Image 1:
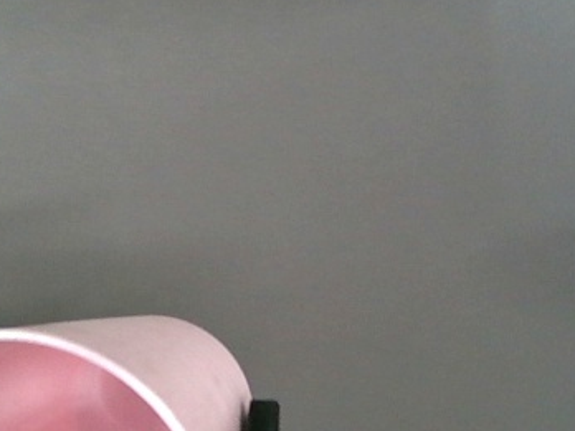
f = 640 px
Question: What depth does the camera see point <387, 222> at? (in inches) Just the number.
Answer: 22

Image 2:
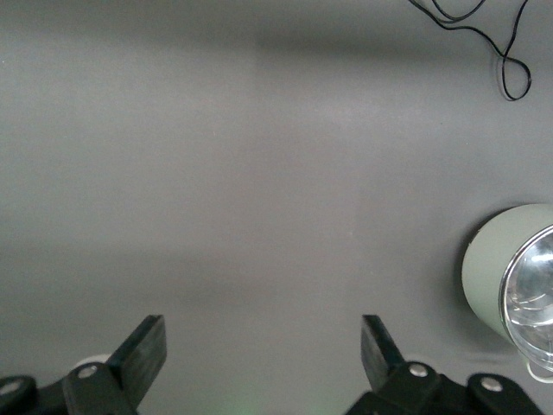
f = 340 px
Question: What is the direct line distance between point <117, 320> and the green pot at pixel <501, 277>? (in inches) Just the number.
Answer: 27

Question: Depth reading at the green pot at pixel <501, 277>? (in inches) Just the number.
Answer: 20

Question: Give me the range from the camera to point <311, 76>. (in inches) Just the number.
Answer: 23

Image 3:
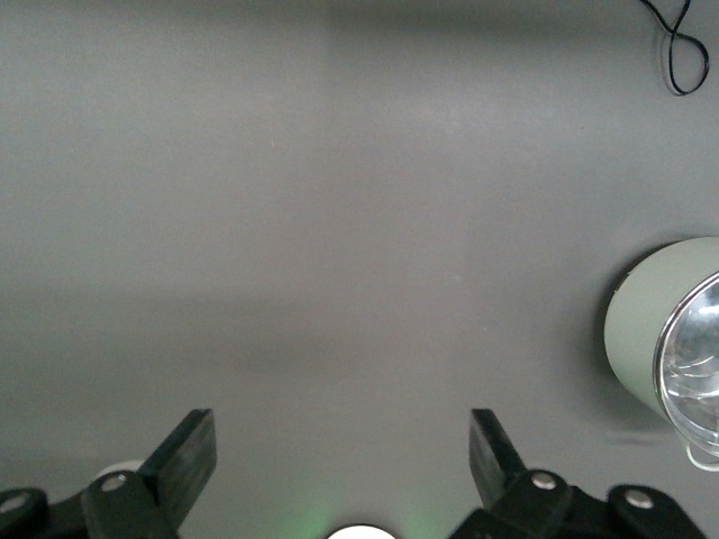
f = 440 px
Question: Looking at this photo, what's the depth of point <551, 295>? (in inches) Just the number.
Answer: 24

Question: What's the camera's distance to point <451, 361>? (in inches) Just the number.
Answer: 25

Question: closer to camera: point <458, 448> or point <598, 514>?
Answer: point <598, 514>

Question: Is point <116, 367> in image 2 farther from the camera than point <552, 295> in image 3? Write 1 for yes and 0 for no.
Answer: 0

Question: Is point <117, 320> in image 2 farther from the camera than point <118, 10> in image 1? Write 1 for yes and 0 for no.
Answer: 1

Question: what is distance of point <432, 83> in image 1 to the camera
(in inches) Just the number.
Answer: 21

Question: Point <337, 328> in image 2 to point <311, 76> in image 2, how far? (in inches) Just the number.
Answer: 19

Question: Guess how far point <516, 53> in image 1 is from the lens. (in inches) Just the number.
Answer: 21

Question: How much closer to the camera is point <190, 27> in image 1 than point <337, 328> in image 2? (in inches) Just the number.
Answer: 5

